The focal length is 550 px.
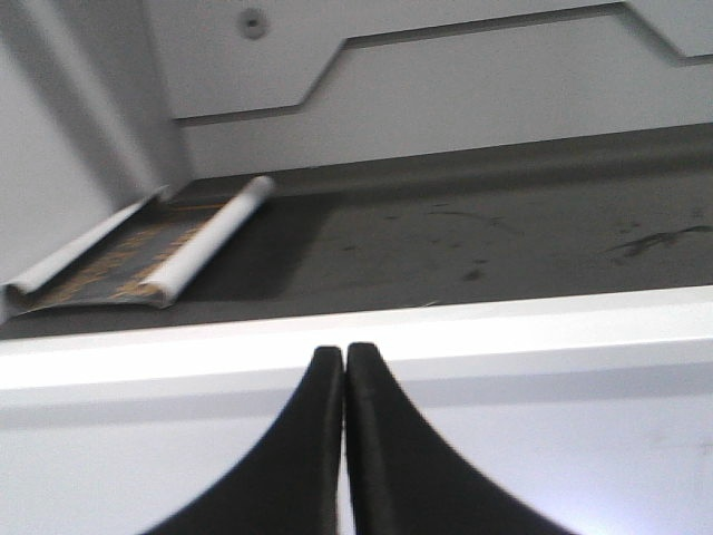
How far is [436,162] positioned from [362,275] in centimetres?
53.9

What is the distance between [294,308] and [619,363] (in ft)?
0.899

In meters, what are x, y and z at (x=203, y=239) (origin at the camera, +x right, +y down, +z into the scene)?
(-0.165, -0.004, 0.651)

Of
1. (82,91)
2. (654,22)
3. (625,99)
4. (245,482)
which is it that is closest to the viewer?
(245,482)

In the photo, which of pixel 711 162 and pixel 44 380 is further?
pixel 711 162

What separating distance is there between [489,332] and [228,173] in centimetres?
87.6

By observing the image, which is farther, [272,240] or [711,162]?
[711,162]

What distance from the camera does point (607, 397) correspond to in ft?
1.323

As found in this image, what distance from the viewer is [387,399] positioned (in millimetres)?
93

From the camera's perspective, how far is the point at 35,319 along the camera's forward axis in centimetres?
57.0

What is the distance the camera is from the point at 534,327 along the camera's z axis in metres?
0.401

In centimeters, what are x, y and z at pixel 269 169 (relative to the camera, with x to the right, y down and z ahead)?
(-15.7, -15.3, 116.7)

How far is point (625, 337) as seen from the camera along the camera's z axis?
1.252 feet

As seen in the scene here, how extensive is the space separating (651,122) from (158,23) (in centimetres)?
97.0

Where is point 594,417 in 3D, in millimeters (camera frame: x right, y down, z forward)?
(186, 130, 410)

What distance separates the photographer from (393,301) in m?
0.506

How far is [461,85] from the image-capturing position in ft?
3.547

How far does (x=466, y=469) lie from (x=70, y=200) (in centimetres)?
76.1

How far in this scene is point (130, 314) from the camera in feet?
1.793

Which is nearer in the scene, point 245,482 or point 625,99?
point 245,482

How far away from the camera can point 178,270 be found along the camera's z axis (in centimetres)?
57.6

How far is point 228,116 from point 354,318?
79.1 centimetres

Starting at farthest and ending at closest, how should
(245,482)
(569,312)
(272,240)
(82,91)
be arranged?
(82,91) → (272,240) → (569,312) → (245,482)
